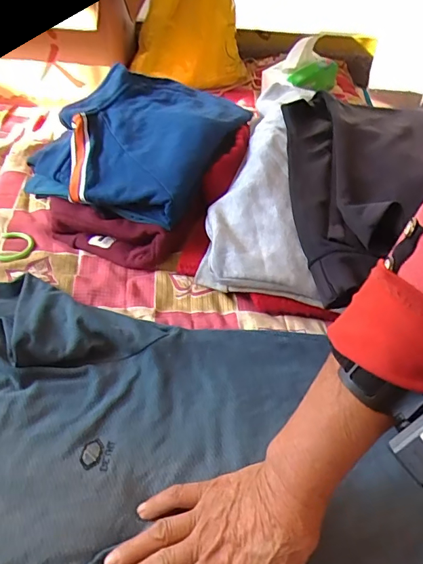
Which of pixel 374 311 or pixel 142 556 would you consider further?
pixel 142 556

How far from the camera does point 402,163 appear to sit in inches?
24.22

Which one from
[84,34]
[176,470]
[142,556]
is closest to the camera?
[142,556]

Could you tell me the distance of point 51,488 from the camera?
1.227ft

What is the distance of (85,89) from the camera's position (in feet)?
2.819

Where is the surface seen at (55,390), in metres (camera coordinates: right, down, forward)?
(-0.157, 0.109, 0.442)

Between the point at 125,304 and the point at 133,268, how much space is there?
0.210 ft

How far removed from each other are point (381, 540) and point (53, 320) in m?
0.366

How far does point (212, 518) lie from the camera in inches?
13.08

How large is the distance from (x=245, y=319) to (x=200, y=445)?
16.3 centimetres

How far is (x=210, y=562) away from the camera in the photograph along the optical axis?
313mm

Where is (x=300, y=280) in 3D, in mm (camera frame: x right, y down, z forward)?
(100, -2, 493)

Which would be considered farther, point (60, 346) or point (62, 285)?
point (62, 285)

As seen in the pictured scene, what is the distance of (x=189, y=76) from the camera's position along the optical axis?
38.49 inches

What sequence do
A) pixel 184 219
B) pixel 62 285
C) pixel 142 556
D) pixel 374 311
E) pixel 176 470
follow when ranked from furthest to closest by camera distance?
pixel 184 219 → pixel 62 285 → pixel 176 470 → pixel 142 556 → pixel 374 311

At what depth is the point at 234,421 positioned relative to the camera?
42.8 cm

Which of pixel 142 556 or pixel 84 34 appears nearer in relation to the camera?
pixel 142 556

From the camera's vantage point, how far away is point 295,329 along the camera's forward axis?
521mm

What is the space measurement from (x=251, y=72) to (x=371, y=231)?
753mm

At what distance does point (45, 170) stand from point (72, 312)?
9.39 inches

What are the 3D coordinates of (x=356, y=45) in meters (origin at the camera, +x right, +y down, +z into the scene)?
(0.364, -0.594, 1.104)

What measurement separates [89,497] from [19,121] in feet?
2.304

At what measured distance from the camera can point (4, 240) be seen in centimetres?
59.0
